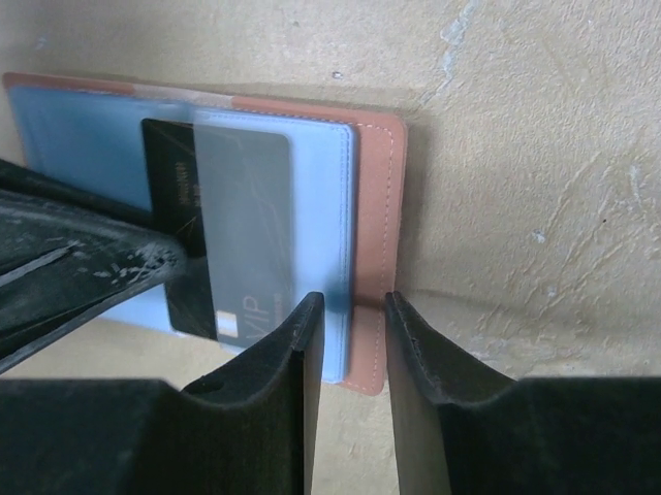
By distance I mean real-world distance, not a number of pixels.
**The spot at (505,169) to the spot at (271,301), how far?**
About 0.091 m.

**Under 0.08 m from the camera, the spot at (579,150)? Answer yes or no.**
No.

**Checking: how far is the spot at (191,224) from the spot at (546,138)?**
Close to 0.119 m.

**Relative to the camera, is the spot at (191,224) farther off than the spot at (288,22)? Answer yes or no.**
Yes.

